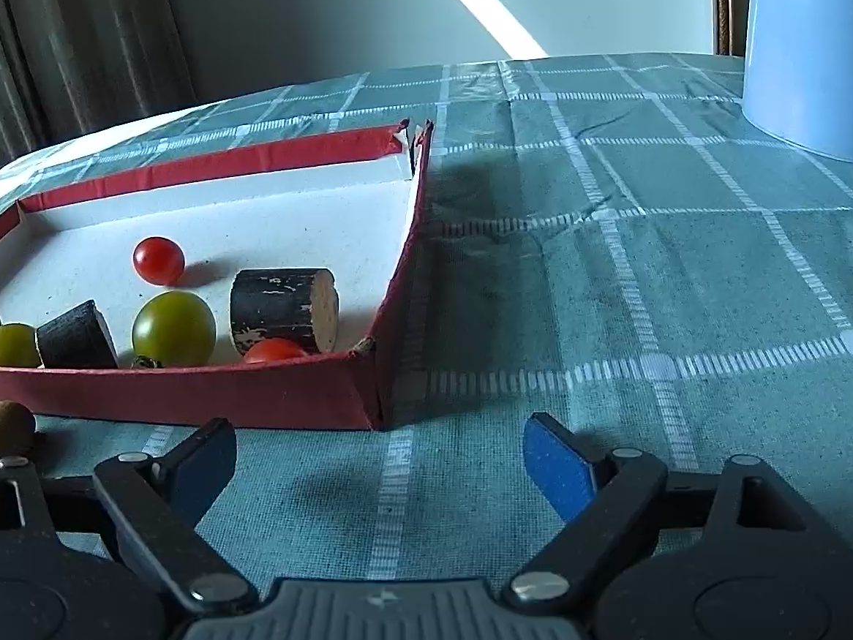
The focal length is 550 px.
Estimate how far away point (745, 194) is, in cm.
24.5
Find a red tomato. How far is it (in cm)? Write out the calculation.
Location: (156, 255)
Edge pixels: (154, 284), (163, 237)
Size in the image = √((163 - 154)² + (284 - 237)²) = 48 px
Physical size ≈ 2.4 cm
Distance = focal length · physical size / size in the image = 550 · 2.4 / 48 = 27.5 cm
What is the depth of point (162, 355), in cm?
19.1
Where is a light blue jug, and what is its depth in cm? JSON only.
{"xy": [827, 77], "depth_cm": 25.0}
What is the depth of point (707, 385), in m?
0.155
